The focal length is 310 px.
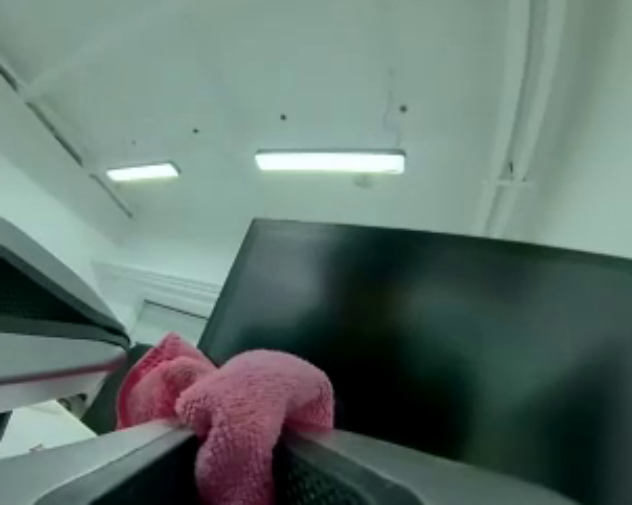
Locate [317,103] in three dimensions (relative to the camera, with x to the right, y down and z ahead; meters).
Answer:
(0.045, -1.206, 2.501)

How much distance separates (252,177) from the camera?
3.411 metres

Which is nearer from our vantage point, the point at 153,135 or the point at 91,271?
the point at 153,135

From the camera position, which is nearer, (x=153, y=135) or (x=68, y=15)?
(x=68, y=15)

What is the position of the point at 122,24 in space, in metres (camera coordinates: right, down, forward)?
(-1.492, -1.964, 1.998)

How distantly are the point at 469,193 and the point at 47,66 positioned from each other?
14.710 feet

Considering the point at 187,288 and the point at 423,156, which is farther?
the point at 187,288

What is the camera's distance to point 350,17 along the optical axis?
186.5 centimetres

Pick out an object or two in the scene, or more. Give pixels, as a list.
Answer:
- cloth (224, 503)
- monitor (568, 378)

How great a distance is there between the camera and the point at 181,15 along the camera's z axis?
194.6 cm

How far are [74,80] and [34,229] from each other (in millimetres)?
2060

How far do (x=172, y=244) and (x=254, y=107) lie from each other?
7.969 feet

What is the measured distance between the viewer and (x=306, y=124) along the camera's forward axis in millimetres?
2713

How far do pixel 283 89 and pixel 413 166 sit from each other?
4.226ft

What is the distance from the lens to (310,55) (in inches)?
84.59

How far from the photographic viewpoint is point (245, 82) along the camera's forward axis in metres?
2.434

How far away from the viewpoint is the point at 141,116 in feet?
9.498

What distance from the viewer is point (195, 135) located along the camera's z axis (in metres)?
3.045
